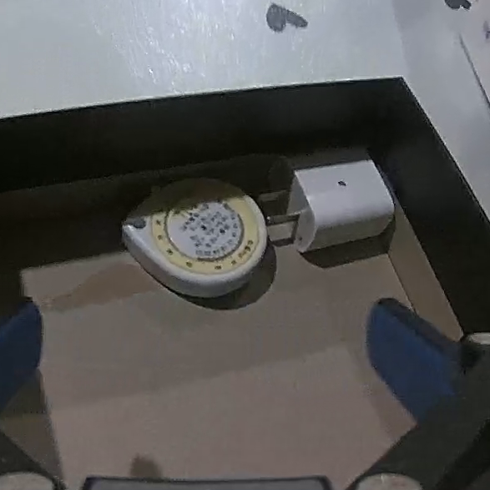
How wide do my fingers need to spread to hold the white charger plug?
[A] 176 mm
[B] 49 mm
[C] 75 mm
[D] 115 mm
B
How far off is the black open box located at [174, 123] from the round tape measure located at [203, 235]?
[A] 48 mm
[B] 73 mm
A
